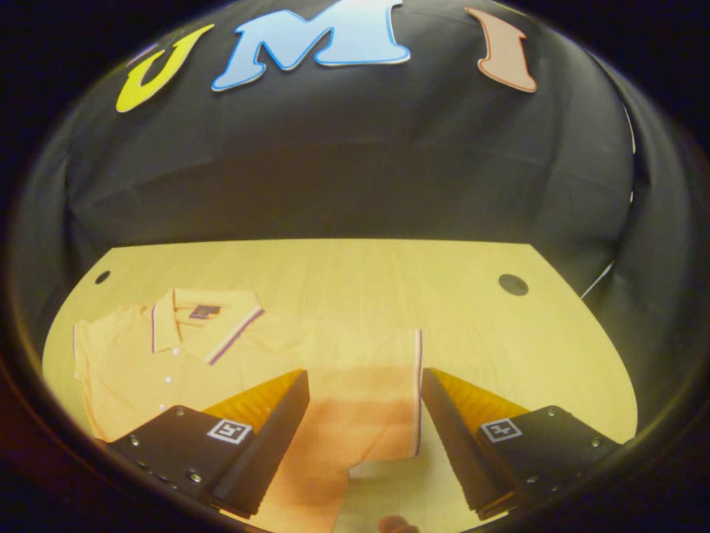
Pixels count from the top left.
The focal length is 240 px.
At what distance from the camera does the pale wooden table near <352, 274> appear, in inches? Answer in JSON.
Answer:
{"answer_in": 14.7}
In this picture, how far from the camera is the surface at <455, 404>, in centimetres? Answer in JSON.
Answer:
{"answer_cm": 9.2}
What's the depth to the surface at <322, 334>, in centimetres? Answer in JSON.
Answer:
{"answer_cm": 26.1}
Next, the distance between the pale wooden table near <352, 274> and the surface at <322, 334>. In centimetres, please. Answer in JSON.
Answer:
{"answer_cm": 14.0}
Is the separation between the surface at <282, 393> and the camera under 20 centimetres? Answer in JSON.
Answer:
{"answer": true}
